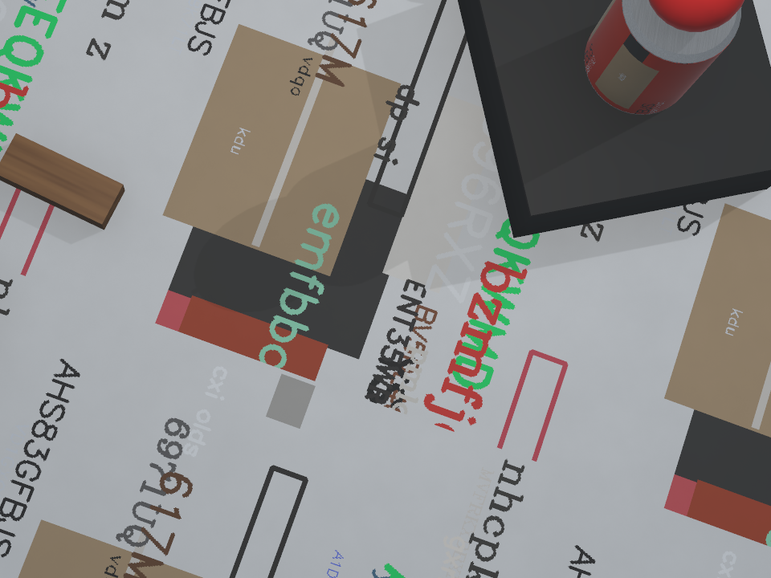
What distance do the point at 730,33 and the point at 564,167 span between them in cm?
14.6

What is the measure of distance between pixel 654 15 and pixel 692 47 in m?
0.03

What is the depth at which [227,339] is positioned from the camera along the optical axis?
1013 mm

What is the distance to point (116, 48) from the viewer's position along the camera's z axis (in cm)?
104.5

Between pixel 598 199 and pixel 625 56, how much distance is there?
105 mm

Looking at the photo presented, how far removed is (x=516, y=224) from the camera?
1.03 meters

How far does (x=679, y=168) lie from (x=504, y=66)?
0.14 meters

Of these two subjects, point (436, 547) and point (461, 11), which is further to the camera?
point (461, 11)

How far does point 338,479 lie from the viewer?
3.288ft

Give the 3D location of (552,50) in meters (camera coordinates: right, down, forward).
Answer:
(0.112, -0.160, 1.008)

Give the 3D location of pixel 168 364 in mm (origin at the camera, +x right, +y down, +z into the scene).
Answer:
(-146, 51, 1006)

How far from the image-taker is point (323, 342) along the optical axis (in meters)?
1.02

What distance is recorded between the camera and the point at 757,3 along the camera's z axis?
43.20 inches

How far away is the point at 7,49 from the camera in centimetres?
103.7

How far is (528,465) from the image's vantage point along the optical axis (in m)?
1.02

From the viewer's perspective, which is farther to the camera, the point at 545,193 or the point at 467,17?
the point at 467,17
